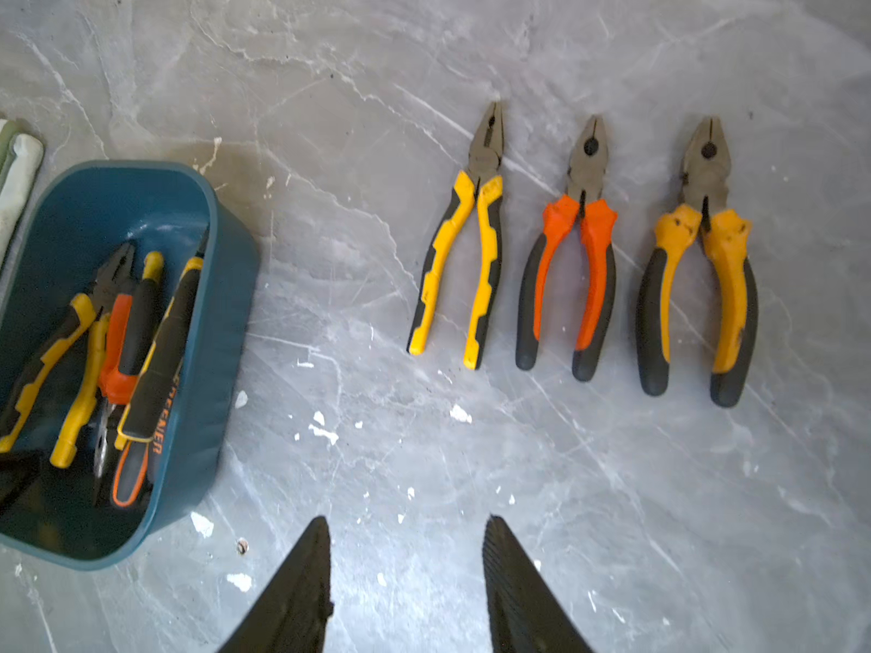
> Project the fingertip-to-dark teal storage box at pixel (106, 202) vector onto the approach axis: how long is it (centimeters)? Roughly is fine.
24 centimeters
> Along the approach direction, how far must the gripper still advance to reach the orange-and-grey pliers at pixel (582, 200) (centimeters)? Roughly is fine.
19 centimeters
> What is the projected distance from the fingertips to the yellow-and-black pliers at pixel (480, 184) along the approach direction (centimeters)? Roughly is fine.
21 centimeters
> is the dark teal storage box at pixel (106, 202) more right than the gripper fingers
nope
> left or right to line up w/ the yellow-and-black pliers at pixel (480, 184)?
right
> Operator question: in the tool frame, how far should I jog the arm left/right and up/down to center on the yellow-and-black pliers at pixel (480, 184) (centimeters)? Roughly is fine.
right by 5 centimeters, up by 6 centimeters
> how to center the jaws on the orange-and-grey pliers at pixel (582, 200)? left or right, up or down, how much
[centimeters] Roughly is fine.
right by 12 centimeters, up by 5 centimeters
